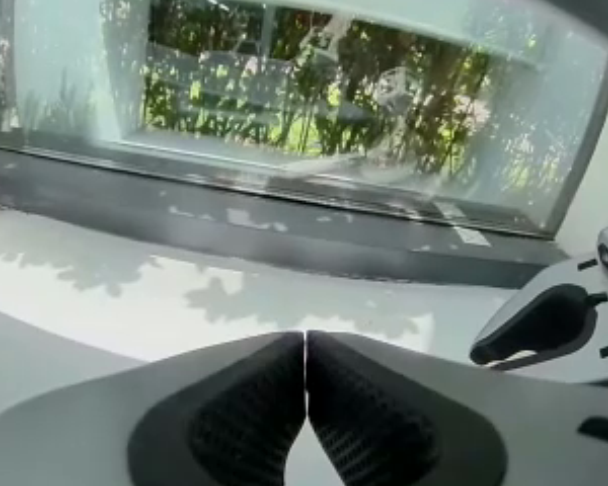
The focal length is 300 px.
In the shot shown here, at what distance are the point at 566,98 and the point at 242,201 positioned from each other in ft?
1.861

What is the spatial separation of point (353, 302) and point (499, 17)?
48.3cm

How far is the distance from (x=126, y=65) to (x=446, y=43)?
1.765ft

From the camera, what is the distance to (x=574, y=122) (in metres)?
0.408

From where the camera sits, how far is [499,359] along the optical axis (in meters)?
0.209

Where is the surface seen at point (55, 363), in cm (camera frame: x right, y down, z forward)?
(-20.3, 10.8, 21.2)

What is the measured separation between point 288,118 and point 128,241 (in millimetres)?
304

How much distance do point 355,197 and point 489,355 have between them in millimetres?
282

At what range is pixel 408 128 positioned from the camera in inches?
18.15

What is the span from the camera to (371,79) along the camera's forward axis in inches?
16.73

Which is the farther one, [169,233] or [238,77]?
[238,77]

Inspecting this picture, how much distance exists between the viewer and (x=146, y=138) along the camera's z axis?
0.498 m

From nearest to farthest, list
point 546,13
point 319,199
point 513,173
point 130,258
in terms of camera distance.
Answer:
point 546,13
point 130,258
point 319,199
point 513,173

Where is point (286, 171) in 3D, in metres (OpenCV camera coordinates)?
(-0.027, -0.112, 0.468)

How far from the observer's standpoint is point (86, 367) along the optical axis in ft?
0.718

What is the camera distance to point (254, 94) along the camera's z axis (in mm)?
452

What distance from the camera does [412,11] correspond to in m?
0.359

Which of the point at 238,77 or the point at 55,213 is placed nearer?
the point at 55,213

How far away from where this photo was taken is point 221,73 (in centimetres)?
43.5

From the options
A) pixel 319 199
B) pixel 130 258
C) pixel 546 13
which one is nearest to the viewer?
pixel 546 13

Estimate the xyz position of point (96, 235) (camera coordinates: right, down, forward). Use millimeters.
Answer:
(-260, -1, 344)

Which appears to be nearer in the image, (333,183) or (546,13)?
(546,13)

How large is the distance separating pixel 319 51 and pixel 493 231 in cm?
38.8
